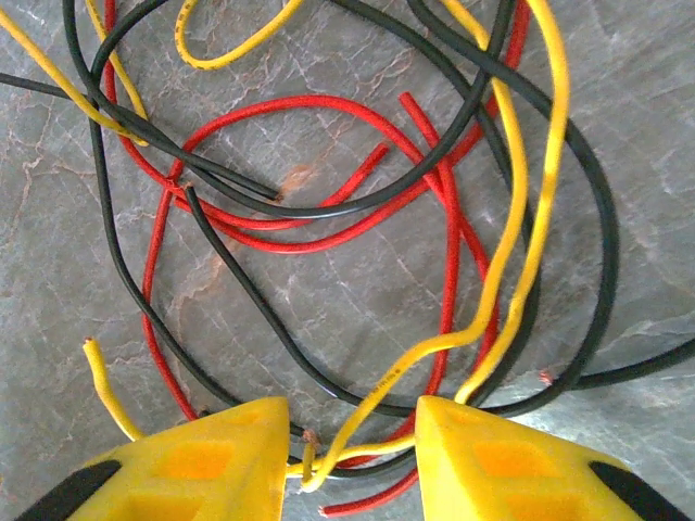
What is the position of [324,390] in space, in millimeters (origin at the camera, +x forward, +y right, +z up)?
(138, -9, -43)

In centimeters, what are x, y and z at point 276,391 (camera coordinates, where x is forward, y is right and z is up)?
(14.6, -2.6, -4.6)

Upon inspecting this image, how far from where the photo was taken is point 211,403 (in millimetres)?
158

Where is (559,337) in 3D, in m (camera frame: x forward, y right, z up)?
(0.109, 0.054, -0.021)

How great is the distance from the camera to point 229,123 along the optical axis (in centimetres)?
13.5

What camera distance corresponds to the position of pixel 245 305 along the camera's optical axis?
0.14 meters

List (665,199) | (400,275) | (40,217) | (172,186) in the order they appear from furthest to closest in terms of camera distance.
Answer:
(40,217) → (172,186) → (400,275) → (665,199)

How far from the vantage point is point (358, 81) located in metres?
0.12

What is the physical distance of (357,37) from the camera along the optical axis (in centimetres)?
11.7

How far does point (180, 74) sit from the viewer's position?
141mm

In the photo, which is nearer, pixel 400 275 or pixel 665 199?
pixel 665 199

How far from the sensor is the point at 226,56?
0.424 feet

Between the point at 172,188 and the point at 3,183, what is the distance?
101mm

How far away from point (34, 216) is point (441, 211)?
0.572 feet

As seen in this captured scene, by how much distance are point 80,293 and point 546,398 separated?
0.588 feet

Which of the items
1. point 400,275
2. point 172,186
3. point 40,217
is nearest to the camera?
point 400,275

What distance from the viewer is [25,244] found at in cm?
18.7

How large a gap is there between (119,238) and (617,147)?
0.17m

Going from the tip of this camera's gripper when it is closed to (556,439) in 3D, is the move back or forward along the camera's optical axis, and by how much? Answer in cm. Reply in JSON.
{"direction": "back", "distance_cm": 2.2}

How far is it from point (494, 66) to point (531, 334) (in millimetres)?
68

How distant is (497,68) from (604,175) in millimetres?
35

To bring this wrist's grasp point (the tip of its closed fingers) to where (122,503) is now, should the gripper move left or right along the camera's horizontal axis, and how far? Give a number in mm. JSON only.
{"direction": "left", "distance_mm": 31}

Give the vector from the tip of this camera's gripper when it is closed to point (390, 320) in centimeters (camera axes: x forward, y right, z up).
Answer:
(3.3, 1.1, 1.6)

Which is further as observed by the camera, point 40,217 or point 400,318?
point 40,217

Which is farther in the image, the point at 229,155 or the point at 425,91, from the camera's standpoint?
the point at 229,155

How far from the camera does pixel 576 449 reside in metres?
0.07

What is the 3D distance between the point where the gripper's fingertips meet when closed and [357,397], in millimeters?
40
